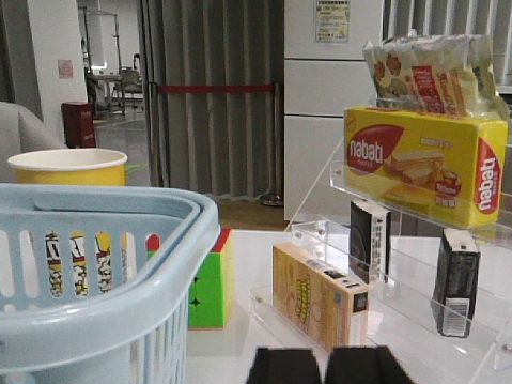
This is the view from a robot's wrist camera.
Determine the physical width of the small carton at x=431, y=165. (Unit: inches) Round it.
Answer:
4 inches
I'd like the distance from the camera to the small carton at x=431, y=165. (Unit: inches) Round it.
Answer:
19 inches
